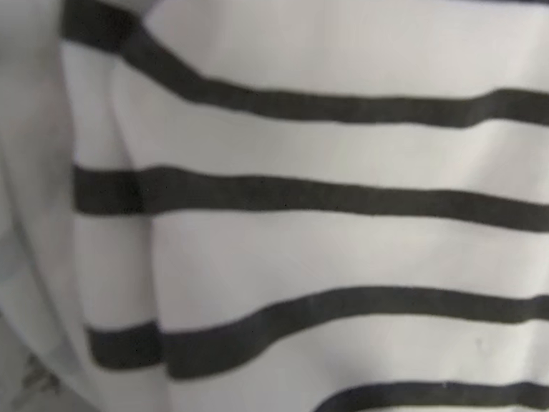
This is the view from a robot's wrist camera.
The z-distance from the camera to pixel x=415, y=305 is 0.092 meters.
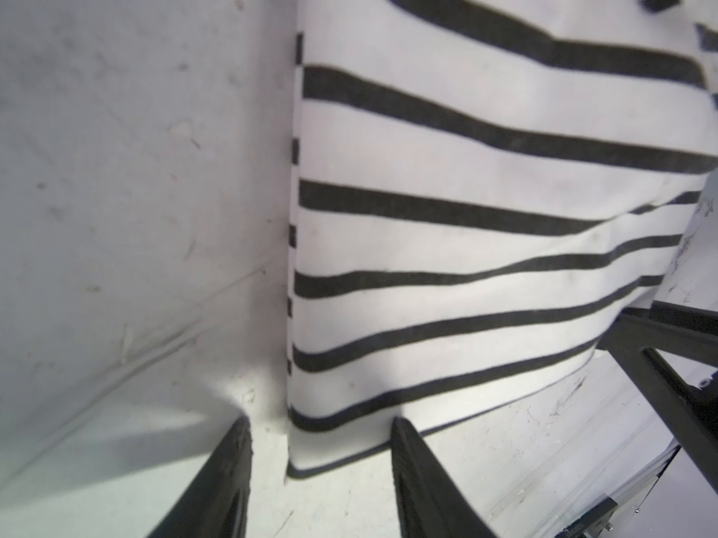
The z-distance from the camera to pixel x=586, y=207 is 0.086 meters.
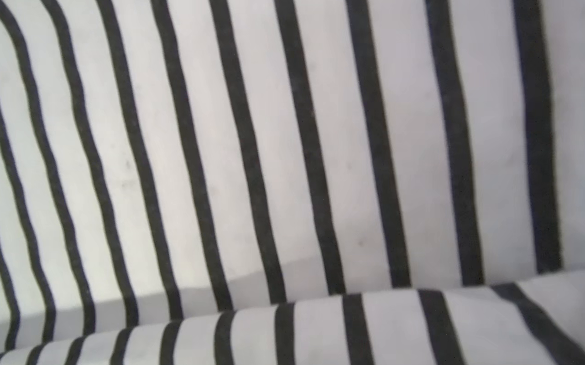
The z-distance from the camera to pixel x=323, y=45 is 0.086 meters.
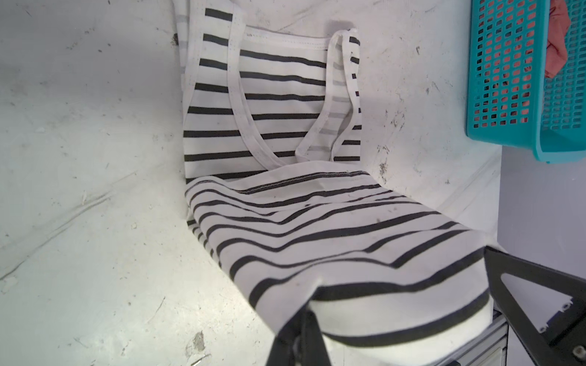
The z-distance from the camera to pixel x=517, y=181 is 0.523 meters.
